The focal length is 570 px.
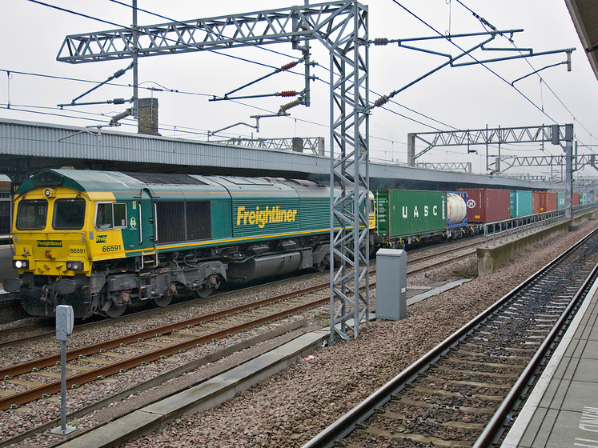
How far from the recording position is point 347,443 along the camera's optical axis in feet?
21.6

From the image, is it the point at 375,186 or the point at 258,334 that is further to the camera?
the point at 375,186

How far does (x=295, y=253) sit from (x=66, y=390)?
11704mm

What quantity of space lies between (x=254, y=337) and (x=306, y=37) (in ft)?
23.6

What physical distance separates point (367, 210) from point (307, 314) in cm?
419

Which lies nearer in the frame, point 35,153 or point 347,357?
point 347,357

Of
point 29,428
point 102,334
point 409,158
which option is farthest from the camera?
point 409,158

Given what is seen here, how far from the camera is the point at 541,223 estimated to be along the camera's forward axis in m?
37.3

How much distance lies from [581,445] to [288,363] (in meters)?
5.09

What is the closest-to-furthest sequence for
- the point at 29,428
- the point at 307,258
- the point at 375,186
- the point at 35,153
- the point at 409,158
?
the point at 29,428
the point at 35,153
the point at 307,258
the point at 375,186
the point at 409,158

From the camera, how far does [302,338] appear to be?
442 inches

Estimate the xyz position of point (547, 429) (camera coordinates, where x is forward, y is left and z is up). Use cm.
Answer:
(615, -265, -219)

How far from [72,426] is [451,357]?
6.31 metres

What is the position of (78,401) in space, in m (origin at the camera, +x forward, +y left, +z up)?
(8.16, 3.18, -2.56)

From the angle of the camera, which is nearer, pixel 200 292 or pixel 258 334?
pixel 258 334

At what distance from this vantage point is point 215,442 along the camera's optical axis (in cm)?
650

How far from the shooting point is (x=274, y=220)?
61.6ft

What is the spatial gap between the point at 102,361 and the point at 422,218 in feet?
72.3

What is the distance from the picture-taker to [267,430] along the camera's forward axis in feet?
22.1

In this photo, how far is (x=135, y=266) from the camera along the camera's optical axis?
13.7 m

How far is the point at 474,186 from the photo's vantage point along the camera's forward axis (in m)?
53.2

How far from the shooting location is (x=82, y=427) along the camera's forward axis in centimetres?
716

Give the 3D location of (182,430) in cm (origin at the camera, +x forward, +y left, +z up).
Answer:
(704, 145, -255)
